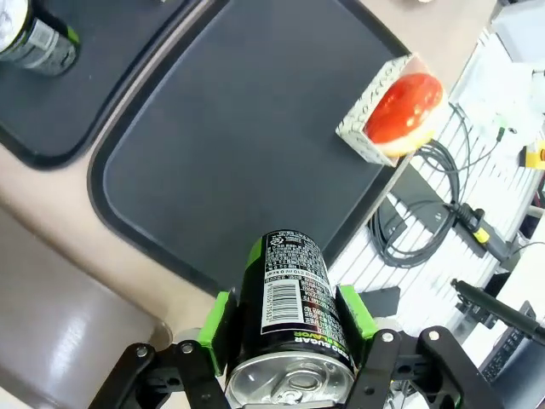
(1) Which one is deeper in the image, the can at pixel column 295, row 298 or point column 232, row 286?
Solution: Point column 232, row 286.
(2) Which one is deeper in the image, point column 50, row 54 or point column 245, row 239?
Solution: Point column 245, row 239.
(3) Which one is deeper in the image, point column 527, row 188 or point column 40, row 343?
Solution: Point column 527, row 188.
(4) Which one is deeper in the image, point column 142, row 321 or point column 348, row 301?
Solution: Point column 142, row 321.
